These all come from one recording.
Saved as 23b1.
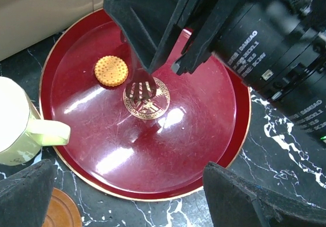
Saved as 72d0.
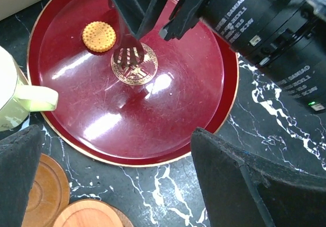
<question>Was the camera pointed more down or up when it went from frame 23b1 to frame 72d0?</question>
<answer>Down.</answer>
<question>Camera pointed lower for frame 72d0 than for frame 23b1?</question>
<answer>Yes.</answer>
